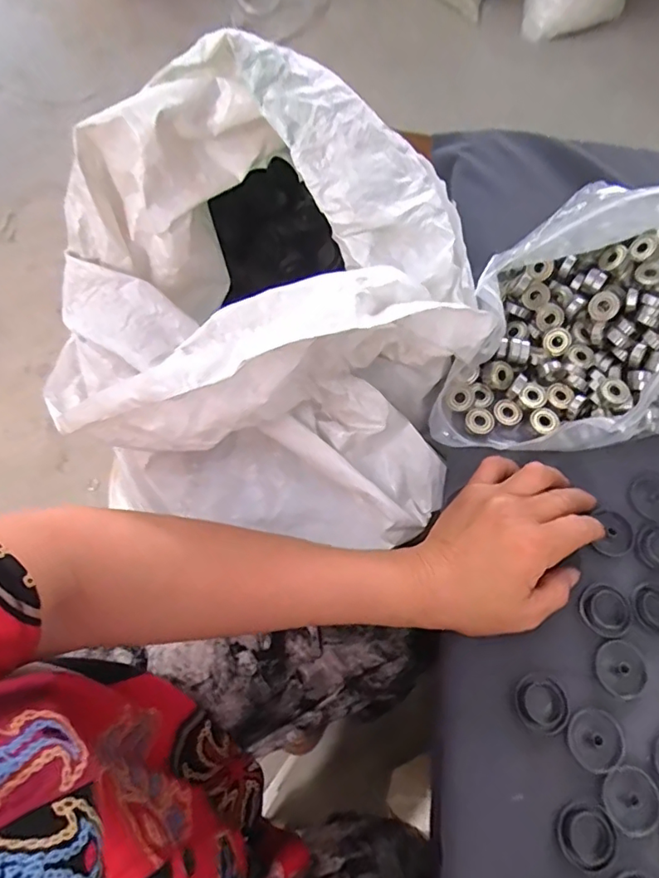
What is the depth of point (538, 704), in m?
0.327
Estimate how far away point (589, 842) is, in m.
0.303
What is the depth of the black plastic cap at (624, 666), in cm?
33.9
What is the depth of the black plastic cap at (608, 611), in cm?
35.2
